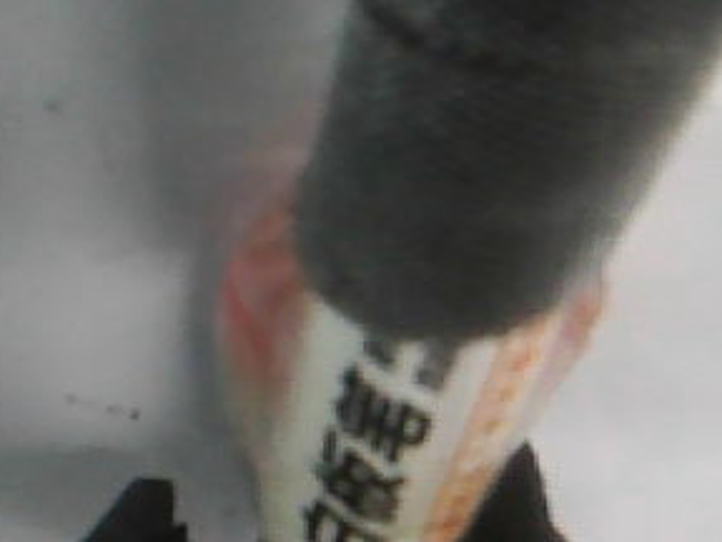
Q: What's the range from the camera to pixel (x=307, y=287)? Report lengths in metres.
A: Approximately 0.080 m.
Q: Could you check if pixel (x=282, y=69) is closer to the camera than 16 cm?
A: Yes.
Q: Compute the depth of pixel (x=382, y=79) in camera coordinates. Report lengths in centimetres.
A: 7.0 cm, roughly.
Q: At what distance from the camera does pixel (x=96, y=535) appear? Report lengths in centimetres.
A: 10.5 cm from the camera.
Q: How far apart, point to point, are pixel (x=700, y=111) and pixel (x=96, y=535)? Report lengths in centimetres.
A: ~6.1 cm
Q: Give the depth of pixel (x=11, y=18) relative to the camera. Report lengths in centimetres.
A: It's 9.1 cm away.
